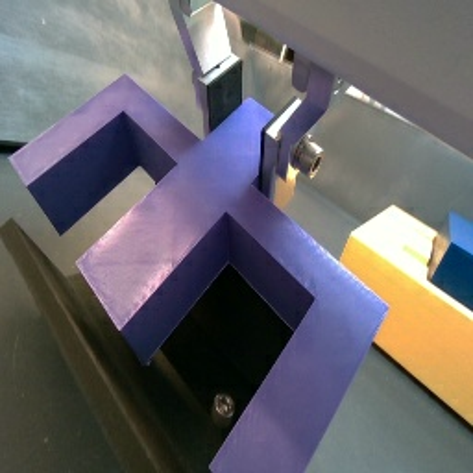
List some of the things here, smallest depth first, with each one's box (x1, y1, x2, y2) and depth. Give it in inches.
yellow block: [342, 207, 473, 425]; 8.2 in
blue block: [429, 212, 473, 310]; 8.2 in

